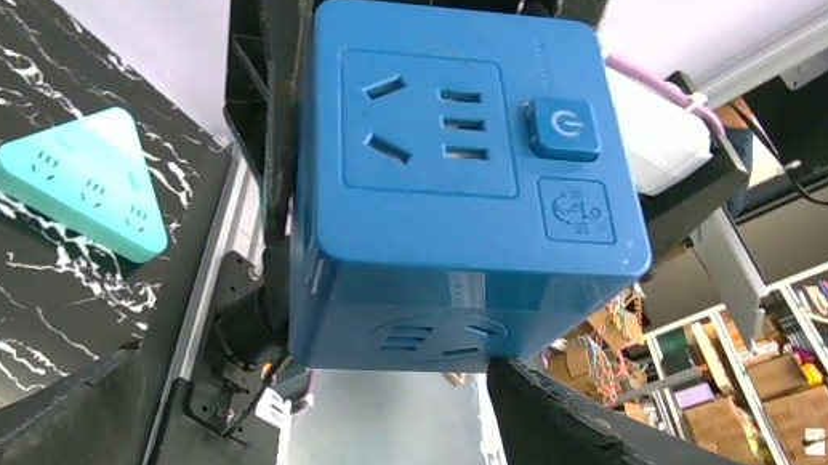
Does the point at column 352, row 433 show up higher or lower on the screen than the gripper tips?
Lower.
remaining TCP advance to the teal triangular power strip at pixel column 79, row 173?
12.4 inches.
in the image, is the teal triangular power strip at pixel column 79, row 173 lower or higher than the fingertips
Higher.
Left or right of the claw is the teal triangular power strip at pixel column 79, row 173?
Left.
